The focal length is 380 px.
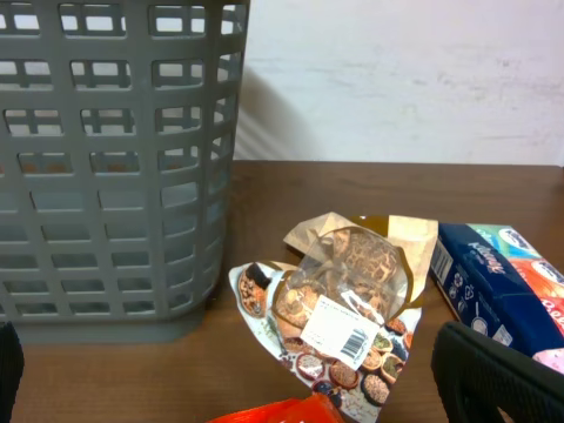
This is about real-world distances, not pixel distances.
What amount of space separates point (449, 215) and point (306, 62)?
28.8 cm

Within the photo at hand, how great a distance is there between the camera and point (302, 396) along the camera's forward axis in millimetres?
267

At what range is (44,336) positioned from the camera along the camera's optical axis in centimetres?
26.8

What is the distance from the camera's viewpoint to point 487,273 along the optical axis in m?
0.318

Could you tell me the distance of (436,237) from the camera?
37.1 cm

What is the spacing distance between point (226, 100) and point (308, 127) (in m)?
0.411

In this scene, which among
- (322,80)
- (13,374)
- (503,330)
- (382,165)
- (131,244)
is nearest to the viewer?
(13,374)

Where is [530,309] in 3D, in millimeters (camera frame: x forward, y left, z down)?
(283, -173, 69)

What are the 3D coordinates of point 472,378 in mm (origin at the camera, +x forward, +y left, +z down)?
(84, -40, 35)

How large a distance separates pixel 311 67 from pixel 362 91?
8.6 cm

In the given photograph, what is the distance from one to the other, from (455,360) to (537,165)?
719mm

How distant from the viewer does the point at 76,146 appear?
0.585ft

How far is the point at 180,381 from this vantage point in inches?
10.48

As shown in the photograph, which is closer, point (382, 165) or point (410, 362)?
point (410, 362)

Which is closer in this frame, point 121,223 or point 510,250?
point 121,223

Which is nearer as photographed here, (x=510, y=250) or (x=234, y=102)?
(x=234, y=102)

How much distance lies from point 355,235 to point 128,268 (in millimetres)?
203

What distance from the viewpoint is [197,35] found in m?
0.166

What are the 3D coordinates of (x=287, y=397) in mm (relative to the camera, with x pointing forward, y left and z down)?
(265, -3, 129)

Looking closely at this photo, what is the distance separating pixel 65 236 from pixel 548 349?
307mm

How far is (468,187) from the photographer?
58.5cm

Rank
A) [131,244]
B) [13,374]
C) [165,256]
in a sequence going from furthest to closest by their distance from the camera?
[165,256], [131,244], [13,374]

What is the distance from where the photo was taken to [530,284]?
30.6 centimetres
